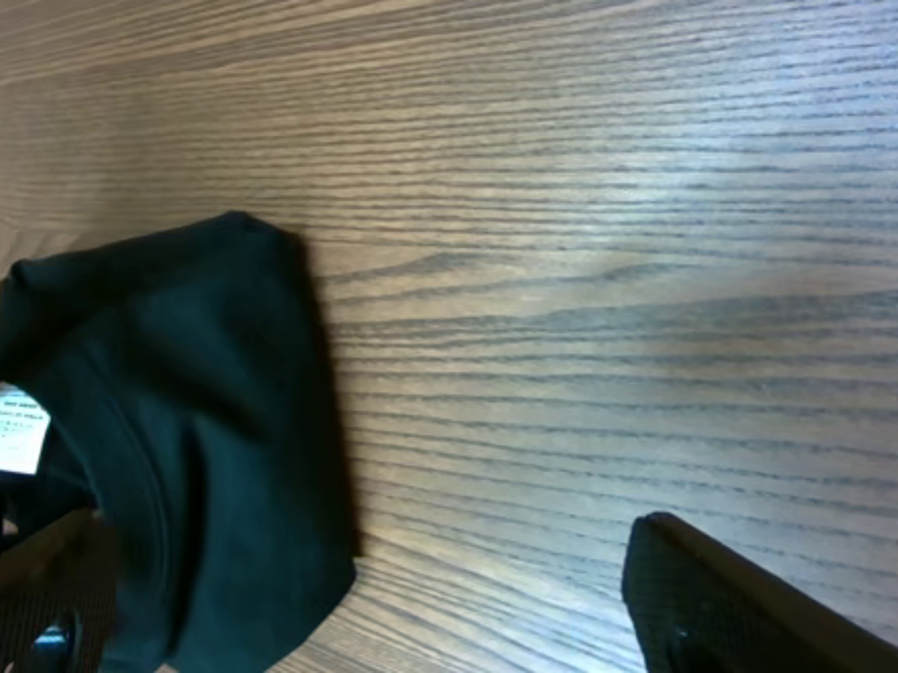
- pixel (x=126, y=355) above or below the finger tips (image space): above
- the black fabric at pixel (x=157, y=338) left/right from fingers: left 86 millimeters
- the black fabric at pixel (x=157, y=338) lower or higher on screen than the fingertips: higher
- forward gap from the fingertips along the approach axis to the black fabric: 161 millimeters
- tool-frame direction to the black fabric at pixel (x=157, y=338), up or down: down
